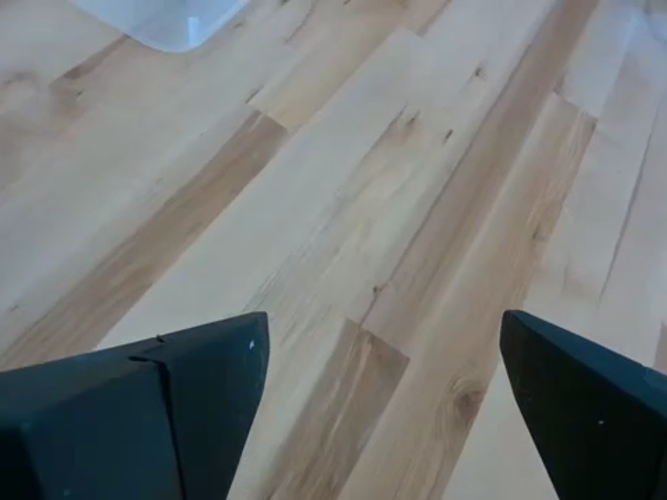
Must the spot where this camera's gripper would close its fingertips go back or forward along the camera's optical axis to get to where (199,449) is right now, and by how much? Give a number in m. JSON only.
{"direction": "back", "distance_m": 0.041}

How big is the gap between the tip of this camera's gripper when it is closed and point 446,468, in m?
0.15

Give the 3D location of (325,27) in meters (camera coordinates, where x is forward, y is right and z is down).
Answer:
(0.341, -0.006, -0.168)

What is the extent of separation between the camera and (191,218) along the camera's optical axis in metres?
0.25

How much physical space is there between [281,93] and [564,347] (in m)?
0.26

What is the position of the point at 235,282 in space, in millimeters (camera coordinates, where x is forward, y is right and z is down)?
(239, -52, 17)

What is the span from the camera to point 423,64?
344 millimetres

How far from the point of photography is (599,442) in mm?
70

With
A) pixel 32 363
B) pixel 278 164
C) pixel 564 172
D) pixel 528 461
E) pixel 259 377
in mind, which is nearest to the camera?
pixel 259 377

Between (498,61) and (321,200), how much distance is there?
209mm

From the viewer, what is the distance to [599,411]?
70 millimetres

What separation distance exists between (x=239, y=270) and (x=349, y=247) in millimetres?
63

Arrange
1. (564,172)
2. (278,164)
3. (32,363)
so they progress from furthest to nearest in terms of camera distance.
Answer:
(564,172), (278,164), (32,363)

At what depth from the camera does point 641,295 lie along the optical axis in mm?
287

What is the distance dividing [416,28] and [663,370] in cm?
30.1

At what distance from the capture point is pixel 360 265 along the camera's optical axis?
0.846 feet

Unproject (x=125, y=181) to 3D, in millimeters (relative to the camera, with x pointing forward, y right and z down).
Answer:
(253, -115, -38)

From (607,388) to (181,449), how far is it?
0.06m

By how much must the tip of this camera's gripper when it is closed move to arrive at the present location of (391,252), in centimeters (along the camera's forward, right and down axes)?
(15.7, 2.1, -1.9)

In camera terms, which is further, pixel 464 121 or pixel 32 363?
pixel 464 121

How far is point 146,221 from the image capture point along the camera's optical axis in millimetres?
245

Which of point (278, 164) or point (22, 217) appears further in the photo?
point (278, 164)

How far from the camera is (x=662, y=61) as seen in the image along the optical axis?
411 mm

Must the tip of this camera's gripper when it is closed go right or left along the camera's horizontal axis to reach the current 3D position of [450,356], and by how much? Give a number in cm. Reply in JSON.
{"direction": "right", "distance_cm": 5.1}

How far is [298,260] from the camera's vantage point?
25.2 cm

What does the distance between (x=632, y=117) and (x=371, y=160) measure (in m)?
0.24

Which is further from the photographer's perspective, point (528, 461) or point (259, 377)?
point (528, 461)
